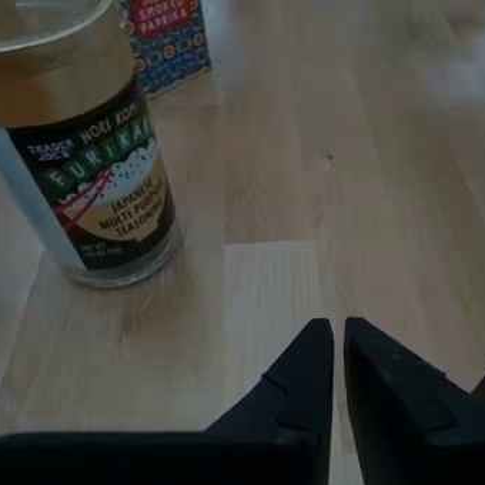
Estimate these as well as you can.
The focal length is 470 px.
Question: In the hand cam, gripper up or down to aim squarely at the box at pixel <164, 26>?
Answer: up

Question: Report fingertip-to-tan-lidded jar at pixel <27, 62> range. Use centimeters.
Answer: 12 cm

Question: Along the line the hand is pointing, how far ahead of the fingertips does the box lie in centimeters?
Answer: 22 cm

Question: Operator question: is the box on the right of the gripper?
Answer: no

